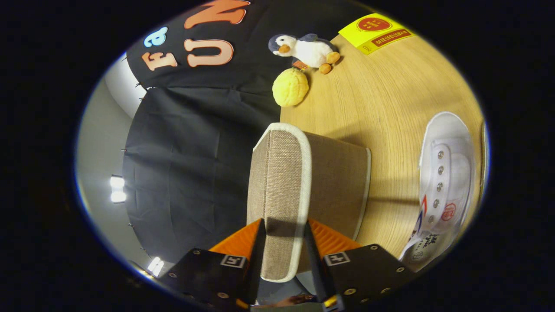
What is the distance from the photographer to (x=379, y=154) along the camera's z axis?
0.207 metres

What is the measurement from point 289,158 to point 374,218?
201 mm

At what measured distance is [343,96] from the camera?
29.5cm

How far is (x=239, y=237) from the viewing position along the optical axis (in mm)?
100

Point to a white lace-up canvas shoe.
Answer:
(446, 186)

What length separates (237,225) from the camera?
95.7 cm

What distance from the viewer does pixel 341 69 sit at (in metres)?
0.291

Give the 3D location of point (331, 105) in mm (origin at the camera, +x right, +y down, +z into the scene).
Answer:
(132, -175, 338)

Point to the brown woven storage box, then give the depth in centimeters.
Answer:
(340, 182), 18.2 centimeters

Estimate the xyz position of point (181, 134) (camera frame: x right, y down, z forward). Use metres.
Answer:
(-0.754, -0.237, 0.850)

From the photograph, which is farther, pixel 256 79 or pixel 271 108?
pixel 271 108

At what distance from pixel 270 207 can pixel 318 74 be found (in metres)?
0.494

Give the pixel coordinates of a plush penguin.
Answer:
(305, 49)

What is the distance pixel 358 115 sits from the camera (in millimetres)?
253

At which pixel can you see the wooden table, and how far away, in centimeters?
(390,108), 18.0 centimeters

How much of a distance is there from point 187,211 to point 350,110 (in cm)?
118.9

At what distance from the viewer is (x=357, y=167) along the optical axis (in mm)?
201

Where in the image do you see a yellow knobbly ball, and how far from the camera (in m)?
(289, 87), 0.443 m

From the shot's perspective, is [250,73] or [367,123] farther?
[250,73]

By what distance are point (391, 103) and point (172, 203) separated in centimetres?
130.9

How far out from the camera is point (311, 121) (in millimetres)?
426

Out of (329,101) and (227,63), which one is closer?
(329,101)
